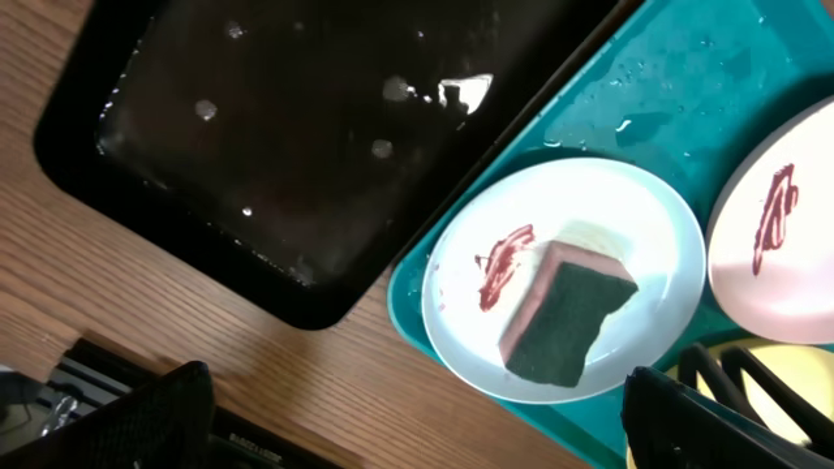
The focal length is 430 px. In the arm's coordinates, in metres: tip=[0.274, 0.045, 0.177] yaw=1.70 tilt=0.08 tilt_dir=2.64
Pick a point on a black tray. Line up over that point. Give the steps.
Black tray: at (435, 39)
Going straight down, the gripper lands at: (404, 177)
Offset right in the picture: about 0.017 m
Offset up in the picture: about 0.078 m
Picture right, in the arm's axes = (cos(yaw), sin(yaw)) = (cos(1.70), sin(1.70)) = (-0.129, 0.992)
Picture up, in the arm's axes = (-sin(yaw), cos(yaw)) = (-0.992, -0.129)
Move = offset right * picture right + offset up * picture up = 0.017 * (-0.129, 0.992) + 0.078 * (-0.992, -0.129) = (-0.080, 0.007) m
Goal = tip + move = (0.274, 0.045) + (-0.080, 0.007) = (0.194, 0.052) m
Distance to move = sqrt((-0.080)^2 + 0.007^2) = 0.080 m
Lined up before moving (within 0.02 m)? 0.080 >= 0.02, so no
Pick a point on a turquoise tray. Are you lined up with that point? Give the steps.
Turquoise tray: at (713, 67)
Going straight down, the gripper lands at: (404, 177)
Offset right in the picture: about 0.180 m
Offset up in the picture: about 0.066 m
Picture right, in the arm's axes = (cos(yaw), sin(yaw)) = (cos(1.70), sin(1.70)) = (-0.129, 0.992)
Picture up, in the arm's axes = (-sin(yaw), cos(yaw)) = (-0.992, -0.129)
Move = offset right * picture right + offset up * picture up = 0.180 * (-0.129, 0.992) + 0.066 * (-0.992, -0.129) = (-0.089, 0.170) m
Goal = tip + move = (0.274, 0.045) + (-0.089, 0.170) = (0.185, 0.215) m
Distance to move = sqrt((-0.089)^2 + 0.170^2) = 0.192 m
Lined up (within 0.02 m)? 0.192 >= 0.02, so no
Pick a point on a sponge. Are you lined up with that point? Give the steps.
Sponge: at (583, 287)
Going straight down, the gripper lands at: (404, 177)
Offset right in the picture: about 0.111 m
Offset up in the picture: about -0.064 m
Picture right, in the arm's axes = (cos(yaw), sin(yaw)) = (cos(1.70), sin(1.70)) = (-0.129, 0.992)
Picture up, in the arm's axes = (-sin(yaw), cos(yaw)) = (-0.992, -0.129)
Move = offset right * picture right + offset up * picture up = 0.111 * (-0.129, 0.992) + (-0.064) * (-0.992, -0.129) = (0.049, 0.118) m
Goal = tip + move = (0.274, 0.045) + (0.049, 0.118) = (0.323, 0.163) m
Distance to move = sqrt(0.049^2 + 0.118^2) = 0.128 m
Lined up (within 0.02 m)? 0.128 >= 0.02, so no
